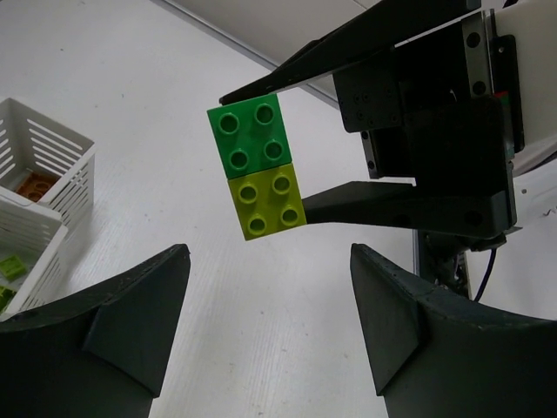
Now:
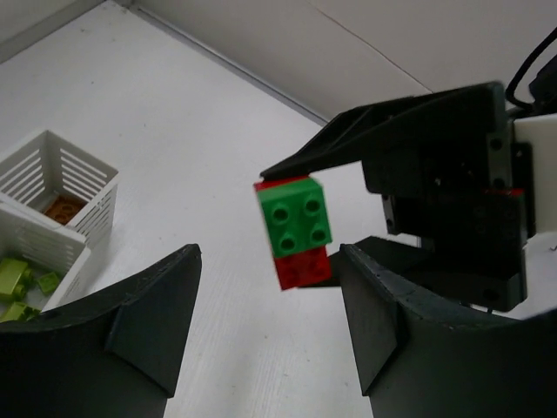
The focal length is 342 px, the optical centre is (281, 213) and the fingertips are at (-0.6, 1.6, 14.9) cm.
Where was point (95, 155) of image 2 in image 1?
[66, 125]
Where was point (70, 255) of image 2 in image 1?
[47, 235]
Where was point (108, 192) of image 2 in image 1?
[84, 166]
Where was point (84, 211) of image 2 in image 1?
[58, 186]
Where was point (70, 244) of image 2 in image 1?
[45, 222]
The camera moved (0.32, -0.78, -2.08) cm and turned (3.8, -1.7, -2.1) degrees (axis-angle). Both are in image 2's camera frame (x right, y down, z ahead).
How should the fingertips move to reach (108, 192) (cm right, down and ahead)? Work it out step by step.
Same point in image 1: (84, 166)
Lens distortion: small
With the camera's turn undone = (84, 166) rotated by (-3.8, 1.7, 2.1) degrees = (100, 183)
Shift in y = 183 - 192 = -9 px, too small to triangulate
Estimated depth ≈ 31.3 cm
Right of the camera ≈ -16.0 cm
Down from the camera ≈ -1.9 cm
From the fingertips = (right, down, depth) - fingertips = (-16.0, -1.9, 31.3) - (-0.6, 1.6, 14.9) = (-15.4, -3.5, 16.4) cm
Is that point where the fingertips would close? no
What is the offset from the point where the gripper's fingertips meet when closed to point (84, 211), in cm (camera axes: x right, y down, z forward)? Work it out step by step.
Same point in image 1: (58, 186)
Lens distortion: small, but the point shifts too little to triangulate reliably
Estimated depth ≈ 29.0 cm
Right of the camera = (x - centre x) * depth / focal length = (84 - 281) * 29.0 / 342 = -16.7 cm
Down from the camera = (y - centre y) * depth / focal length = (211 - 213) * 29.0 / 342 = -0.2 cm
From the fingertips = (right, down, depth) - fingertips = (-16.7, -0.2, 29.0) - (-0.6, 1.6, 14.9) = (-16.1, -1.8, 14.1) cm
Is that point where the fingertips would close? no
